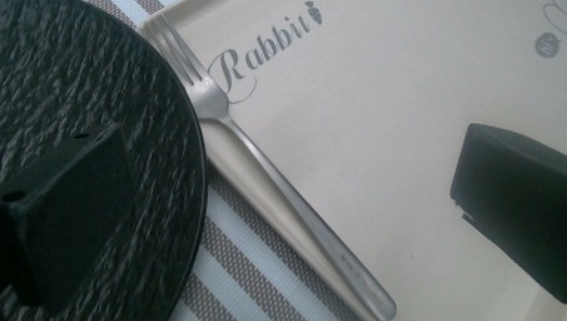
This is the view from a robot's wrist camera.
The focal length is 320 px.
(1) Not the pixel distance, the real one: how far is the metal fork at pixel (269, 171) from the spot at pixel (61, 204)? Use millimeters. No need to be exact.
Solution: 117 mm.
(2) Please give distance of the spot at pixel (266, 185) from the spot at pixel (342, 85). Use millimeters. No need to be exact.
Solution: 83 mm.
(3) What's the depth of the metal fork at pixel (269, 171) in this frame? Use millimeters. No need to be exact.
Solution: 170 mm.
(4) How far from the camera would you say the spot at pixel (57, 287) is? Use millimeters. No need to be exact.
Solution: 59 mm.
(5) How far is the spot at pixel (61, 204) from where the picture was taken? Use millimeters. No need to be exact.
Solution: 59 mm.
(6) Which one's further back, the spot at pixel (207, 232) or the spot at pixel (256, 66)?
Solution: The spot at pixel (256, 66).
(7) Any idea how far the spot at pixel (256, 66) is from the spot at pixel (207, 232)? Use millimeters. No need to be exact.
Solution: 102 mm.
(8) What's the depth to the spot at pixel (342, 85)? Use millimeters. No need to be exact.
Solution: 202 mm.
